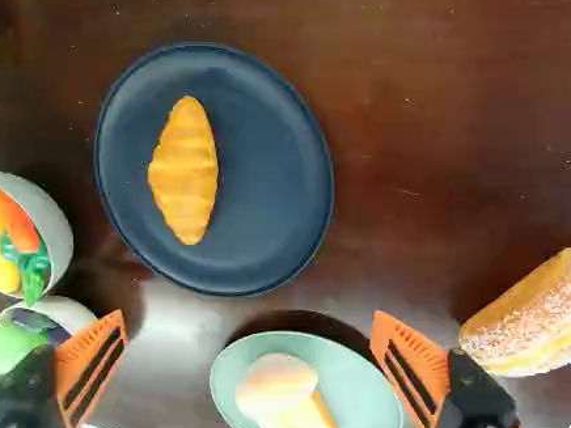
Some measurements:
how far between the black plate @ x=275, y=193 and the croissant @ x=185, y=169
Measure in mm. That's roughly 89 millimeters.
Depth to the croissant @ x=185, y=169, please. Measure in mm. 281 millimeters from the camera.
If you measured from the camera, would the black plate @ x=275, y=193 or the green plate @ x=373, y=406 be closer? The black plate is closer to the camera.
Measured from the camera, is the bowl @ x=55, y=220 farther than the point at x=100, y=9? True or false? true
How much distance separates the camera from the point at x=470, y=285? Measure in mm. The point at x=470, y=285 sits about 315 millimeters away.
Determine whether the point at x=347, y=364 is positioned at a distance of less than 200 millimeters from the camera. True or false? false
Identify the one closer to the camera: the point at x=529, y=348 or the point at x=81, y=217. The point at x=529, y=348 sits closer.
